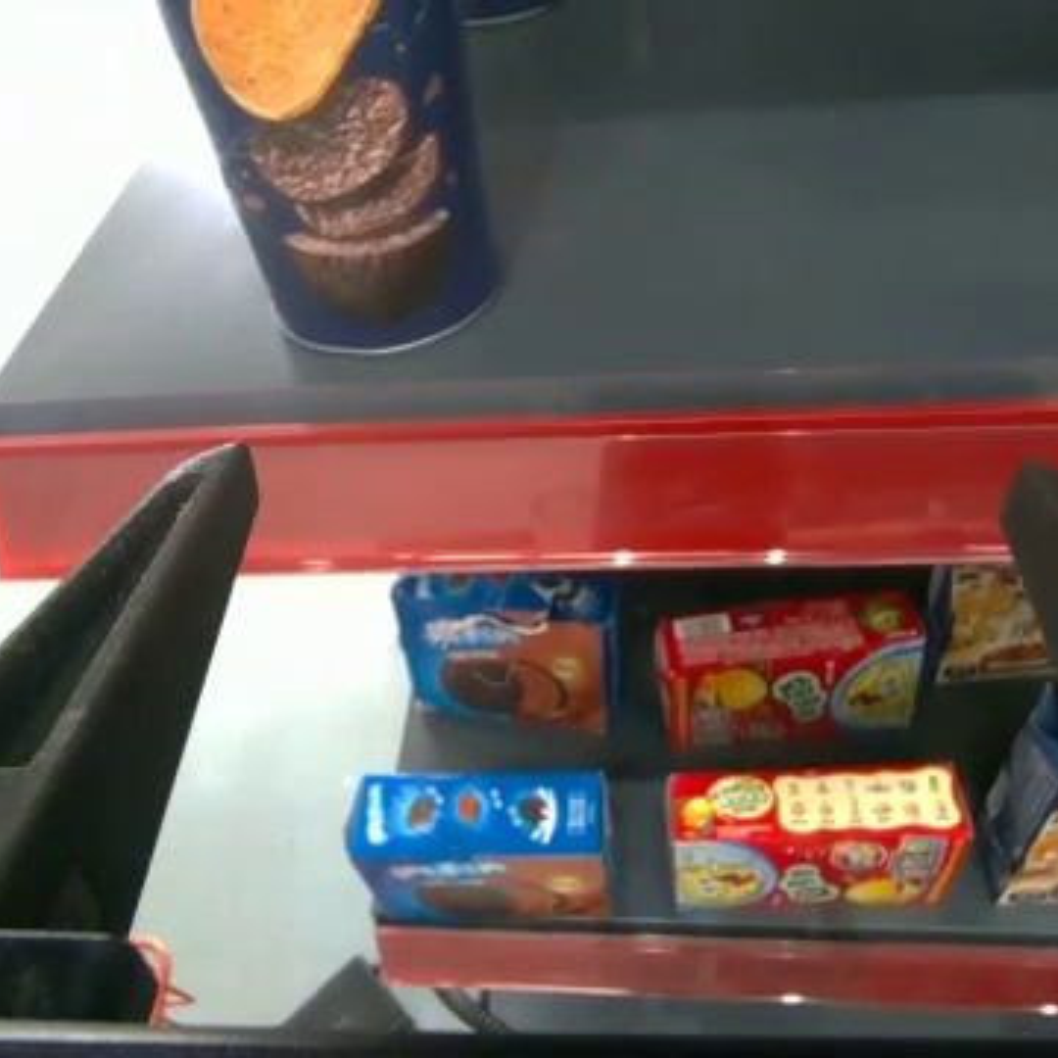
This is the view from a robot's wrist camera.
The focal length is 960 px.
The true length of the red carton at 777,671, not its pixel size, is 0.149 m.
Seen from the camera, the red carton at 777,671 lies at a depth of 0.549 m.
